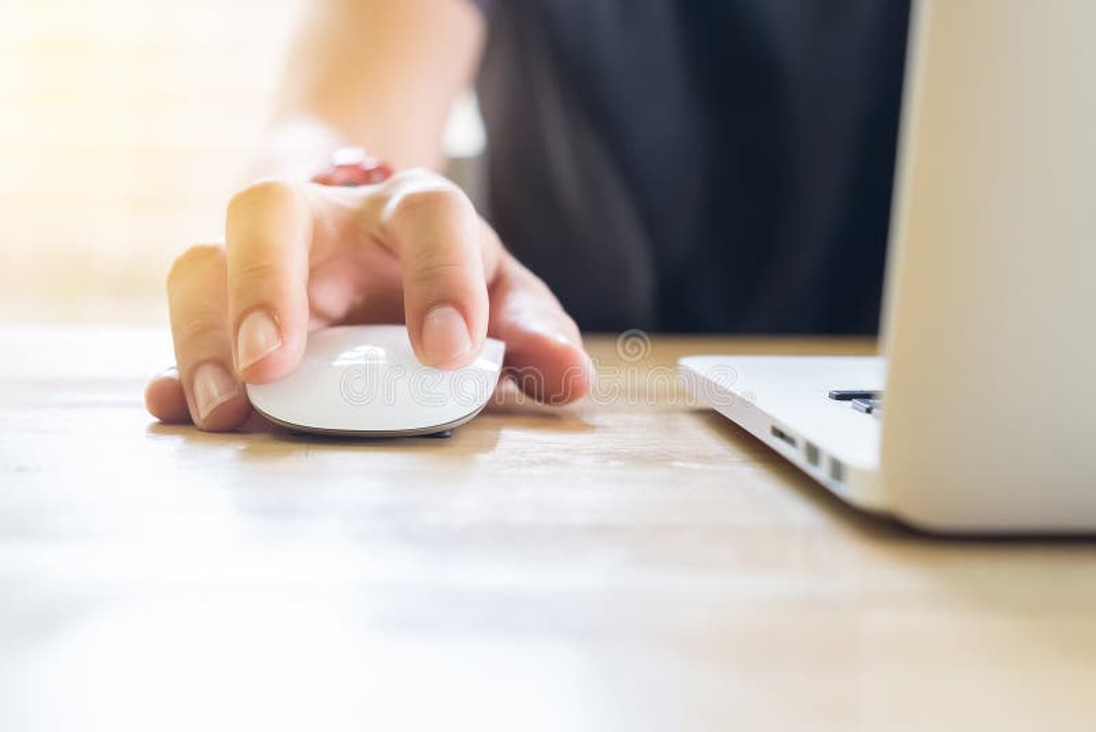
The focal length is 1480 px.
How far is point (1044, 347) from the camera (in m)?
0.265
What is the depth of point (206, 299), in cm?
37.6
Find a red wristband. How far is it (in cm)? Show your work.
Position in the image: (354, 169)
Opposite edges: (313, 178), (389, 167)
Size in pixels = √((389 − 313)² + (178 − 167)²) = 77 px
Physical size ≈ 2.3 cm
Distance from the camera = focal length × physical size ÷ size in pixels = 1480 × 2.3 ÷ 77 = 44.2 cm
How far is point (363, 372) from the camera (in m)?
0.348
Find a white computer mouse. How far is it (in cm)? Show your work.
Position in the image: (376, 385)
Opposite edges: (247, 388), (496, 383)
Size in pixels = √((496 − 247)² + (388 − 383)²) = 249 px
Physical size ≈ 5.8 cm
Distance from the camera = focal length × physical size ÷ size in pixels = 1480 × 5.8 ÷ 249 = 34.5 cm
